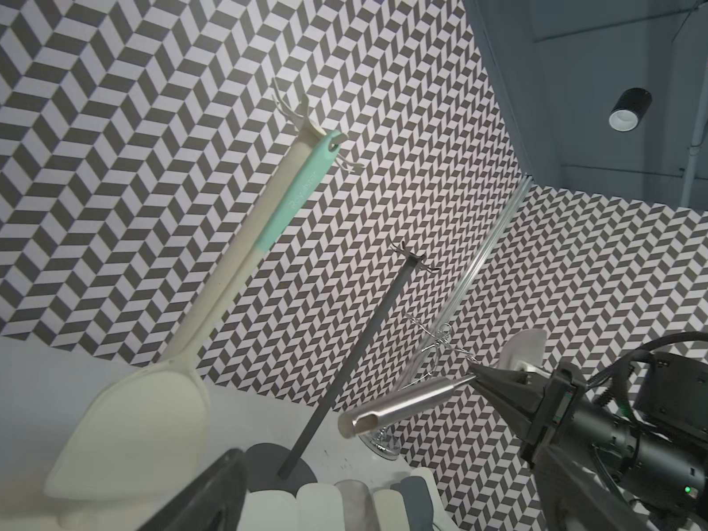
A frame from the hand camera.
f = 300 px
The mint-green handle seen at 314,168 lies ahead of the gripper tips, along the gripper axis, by 8 inches.
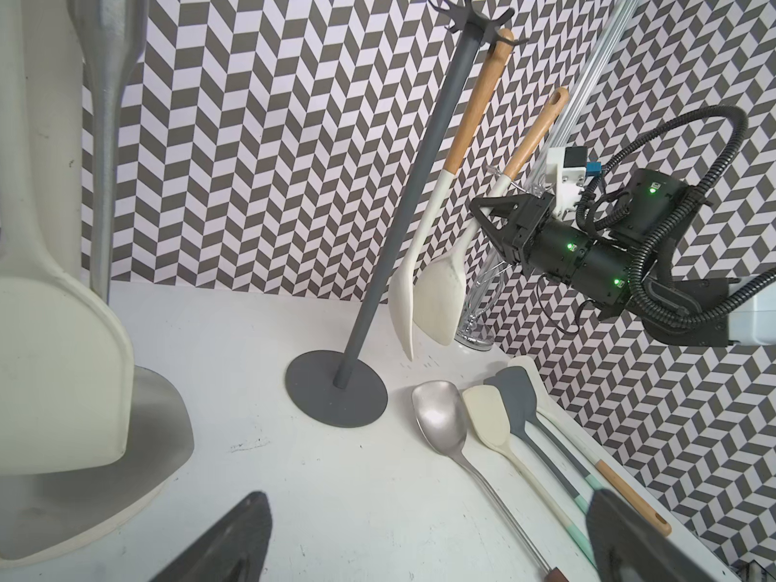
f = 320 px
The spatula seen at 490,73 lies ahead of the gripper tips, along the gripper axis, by 12 inches.
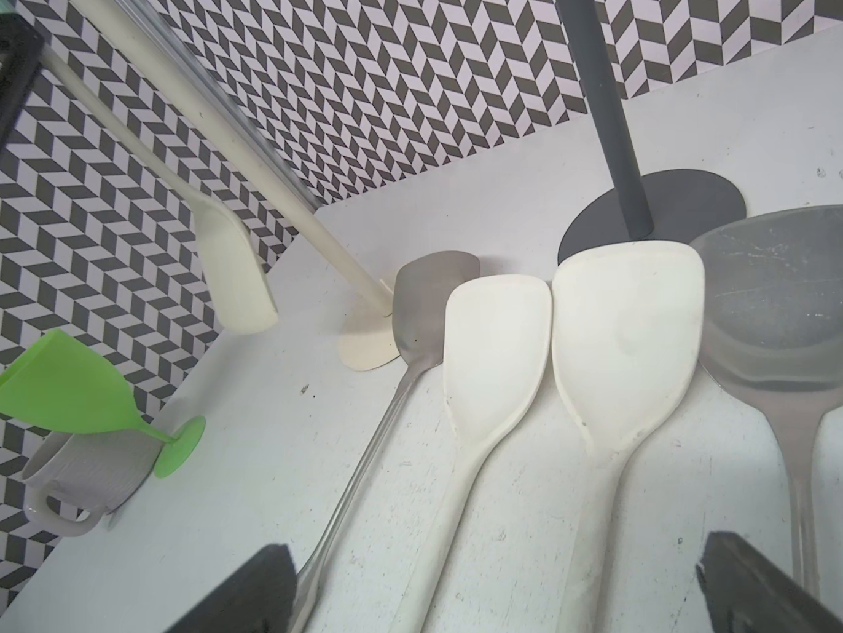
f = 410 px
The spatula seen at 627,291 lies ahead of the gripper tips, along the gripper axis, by 6 inches.
